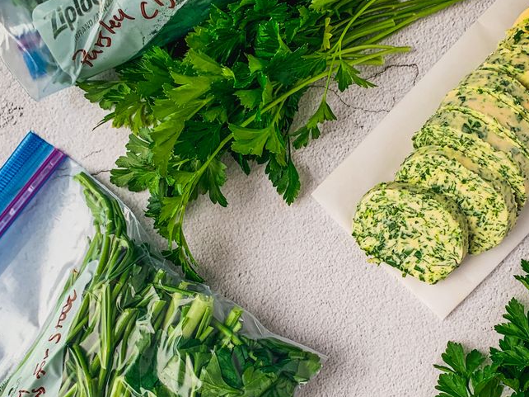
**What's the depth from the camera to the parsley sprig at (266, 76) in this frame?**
approx. 486 millimetres

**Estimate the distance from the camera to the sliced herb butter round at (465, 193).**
approx. 499 millimetres

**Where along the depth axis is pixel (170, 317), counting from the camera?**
approx. 506 millimetres

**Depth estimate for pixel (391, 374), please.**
approx. 549 millimetres

